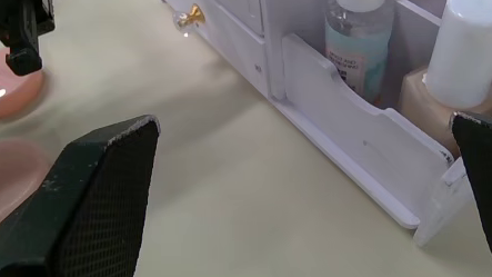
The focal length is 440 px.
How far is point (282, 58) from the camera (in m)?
0.25
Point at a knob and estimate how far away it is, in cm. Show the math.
Pixel: (184, 20)
Endpoints: (176, 28), (200, 10)
Apparent span = √((200 - 176)² + (28 - 10)²) = 30 px
Real span ≈ 2.0 cm
Distance = focal length · real span / apparent span = 440 · 2.0 / 30 = 29.3 cm
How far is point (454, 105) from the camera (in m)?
0.18
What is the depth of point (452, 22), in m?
0.16
